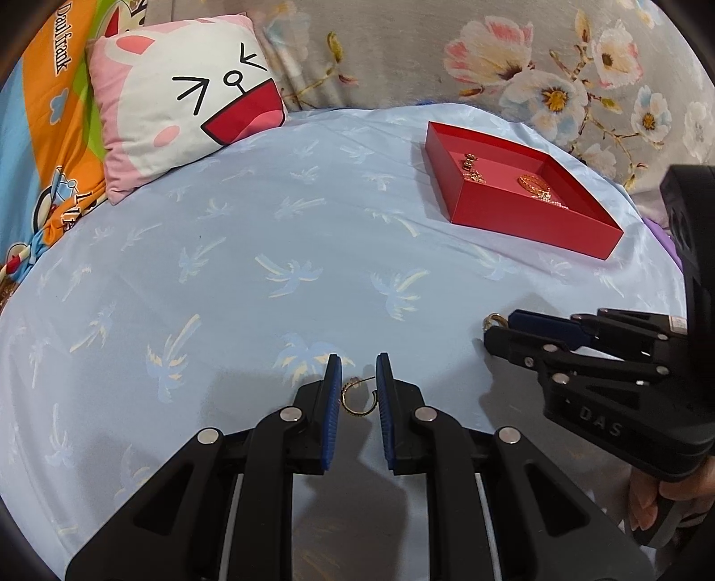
In this photo, of the surface at 265,208 and the surface at 307,111, the more distant one is the surface at 307,111.
The surface at 363,451 sits one hundred twelve millimetres from the camera.
Of the surface at 366,247 and the surface at 361,74, nearest the camera position is the surface at 366,247.
Measured from the camera, the surface at 174,90 is two hundred forty-nine millimetres away.
The depth of the surface at 376,227 is two hundred thirty-one millimetres.
The actual distance between the surface at 363,451 and the surface at 265,208 is close to two hundred twenty millimetres.
